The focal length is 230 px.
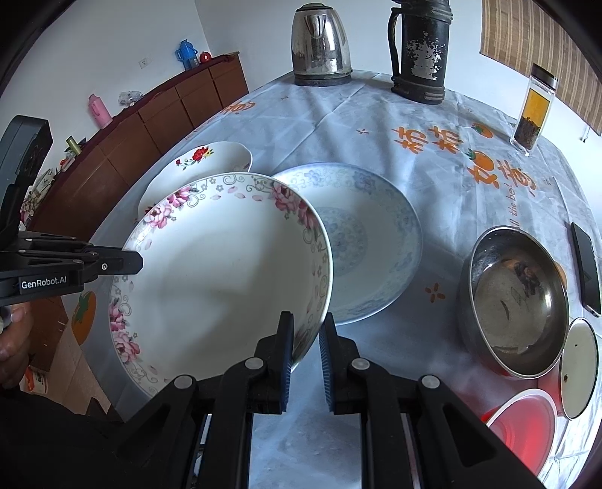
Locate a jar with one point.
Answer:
(532, 113)

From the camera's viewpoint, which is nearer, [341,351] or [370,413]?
[370,413]

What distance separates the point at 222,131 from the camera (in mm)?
394

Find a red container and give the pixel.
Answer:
[523,421]

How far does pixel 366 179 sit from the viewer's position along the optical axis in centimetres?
23.1

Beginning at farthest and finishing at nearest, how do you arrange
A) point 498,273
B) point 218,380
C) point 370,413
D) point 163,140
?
point 163,140
point 498,273
point 218,380
point 370,413

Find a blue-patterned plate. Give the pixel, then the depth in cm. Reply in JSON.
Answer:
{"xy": [361, 241], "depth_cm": 21.8}

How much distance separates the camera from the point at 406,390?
0.07m

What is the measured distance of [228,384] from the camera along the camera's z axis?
0.208 feet

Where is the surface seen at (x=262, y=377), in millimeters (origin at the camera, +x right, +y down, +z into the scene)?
(-14, 41, 71)

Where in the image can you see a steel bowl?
(516, 297)

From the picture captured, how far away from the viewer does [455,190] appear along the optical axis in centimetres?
24.5

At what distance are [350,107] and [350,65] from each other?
238mm

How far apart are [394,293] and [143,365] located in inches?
7.67

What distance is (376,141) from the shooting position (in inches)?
12.18

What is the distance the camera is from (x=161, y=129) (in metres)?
1.44

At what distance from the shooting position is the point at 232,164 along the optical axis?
0.30 meters

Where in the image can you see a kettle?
(320, 45)

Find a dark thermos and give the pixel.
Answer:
(420, 49)

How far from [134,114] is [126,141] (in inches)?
8.68

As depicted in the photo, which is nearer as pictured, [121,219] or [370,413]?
[370,413]

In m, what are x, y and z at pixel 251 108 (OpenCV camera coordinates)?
(-0.117, -0.341, 0.437)

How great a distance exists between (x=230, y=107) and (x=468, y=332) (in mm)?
620
